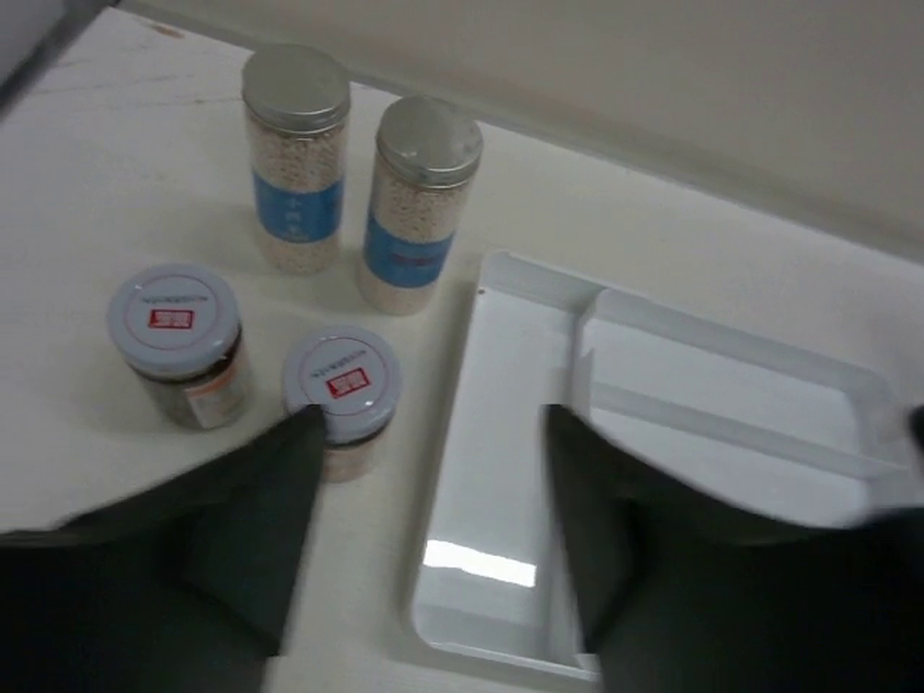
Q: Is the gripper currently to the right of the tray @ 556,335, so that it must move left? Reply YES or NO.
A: NO
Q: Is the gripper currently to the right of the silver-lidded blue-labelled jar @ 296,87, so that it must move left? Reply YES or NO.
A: YES
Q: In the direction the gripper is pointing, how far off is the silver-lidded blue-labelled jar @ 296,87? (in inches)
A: About 8.7 in, forward only.
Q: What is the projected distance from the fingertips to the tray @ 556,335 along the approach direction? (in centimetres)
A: Estimated 21.2 cm.
